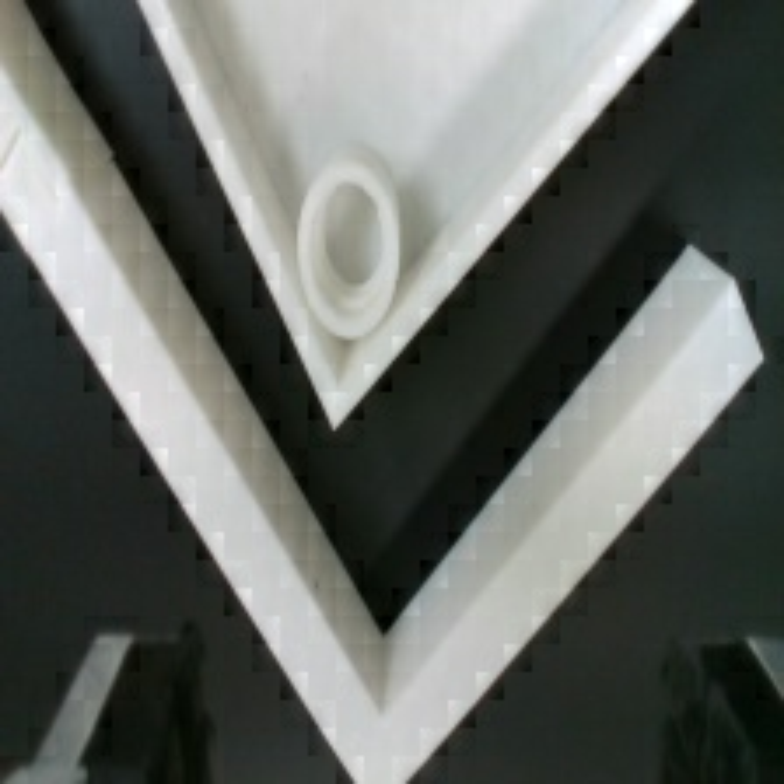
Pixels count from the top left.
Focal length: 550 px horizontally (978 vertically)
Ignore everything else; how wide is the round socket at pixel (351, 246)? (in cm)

3.2 cm

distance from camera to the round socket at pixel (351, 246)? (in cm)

20.1 cm

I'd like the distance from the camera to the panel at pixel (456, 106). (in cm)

19.1 cm

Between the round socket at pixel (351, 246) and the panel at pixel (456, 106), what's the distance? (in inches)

1.8 in

